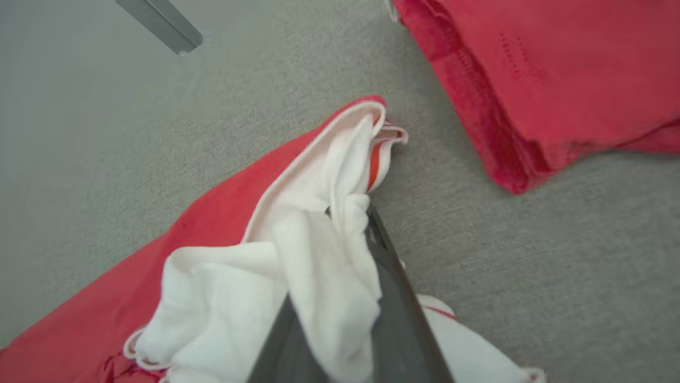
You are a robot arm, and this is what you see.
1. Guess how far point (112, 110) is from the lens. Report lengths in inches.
The depth is 11.5 inches.
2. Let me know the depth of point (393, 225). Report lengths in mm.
Estimated at 141 millimetres.
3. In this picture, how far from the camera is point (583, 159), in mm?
Close to 122 millimetres.
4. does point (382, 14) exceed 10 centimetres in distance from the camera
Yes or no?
Yes.
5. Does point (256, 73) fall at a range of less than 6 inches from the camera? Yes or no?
No.
